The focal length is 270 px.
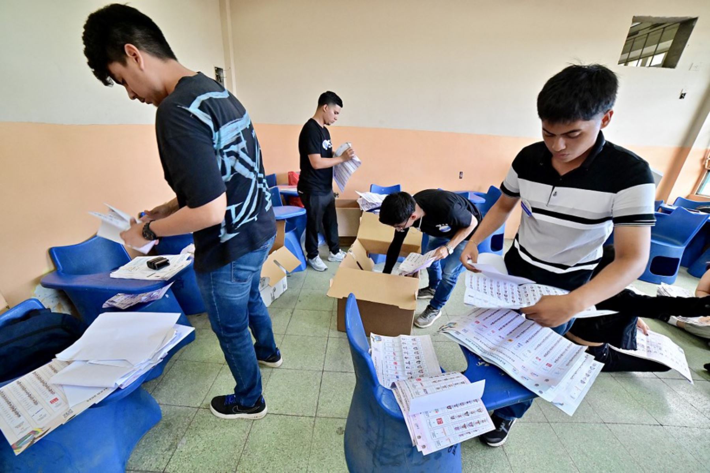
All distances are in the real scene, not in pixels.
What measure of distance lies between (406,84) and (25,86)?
9.55 ft

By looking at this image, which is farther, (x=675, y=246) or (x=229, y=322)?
(x=675, y=246)

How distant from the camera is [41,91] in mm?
1268

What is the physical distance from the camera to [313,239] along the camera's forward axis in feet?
8.61

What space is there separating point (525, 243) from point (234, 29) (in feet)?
11.3

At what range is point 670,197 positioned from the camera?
3523mm

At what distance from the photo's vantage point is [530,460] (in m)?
1.16

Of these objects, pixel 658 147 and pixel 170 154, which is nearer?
pixel 170 154

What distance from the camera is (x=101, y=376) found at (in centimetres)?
81

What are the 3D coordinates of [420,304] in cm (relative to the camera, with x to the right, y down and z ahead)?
(54, 56, 221)

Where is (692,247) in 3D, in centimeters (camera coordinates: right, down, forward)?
(379, 13, 302)

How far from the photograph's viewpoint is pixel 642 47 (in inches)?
161

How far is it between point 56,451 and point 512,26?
4.41m

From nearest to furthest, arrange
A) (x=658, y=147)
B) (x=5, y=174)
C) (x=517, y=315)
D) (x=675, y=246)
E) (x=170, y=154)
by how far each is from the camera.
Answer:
1. (x=170, y=154)
2. (x=517, y=315)
3. (x=5, y=174)
4. (x=675, y=246)
5. (x=658, y=147)

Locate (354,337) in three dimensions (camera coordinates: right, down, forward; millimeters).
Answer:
(-3, 279, 741)

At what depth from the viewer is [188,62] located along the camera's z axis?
2301 millimetres

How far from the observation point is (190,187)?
71 centimetres

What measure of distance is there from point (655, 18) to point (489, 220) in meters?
3.90

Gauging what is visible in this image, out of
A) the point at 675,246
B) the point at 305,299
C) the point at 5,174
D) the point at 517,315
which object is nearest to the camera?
the point at 517,315

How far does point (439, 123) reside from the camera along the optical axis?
315cm

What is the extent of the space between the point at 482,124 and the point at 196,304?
11.2 ft

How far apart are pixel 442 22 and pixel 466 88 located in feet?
2.30
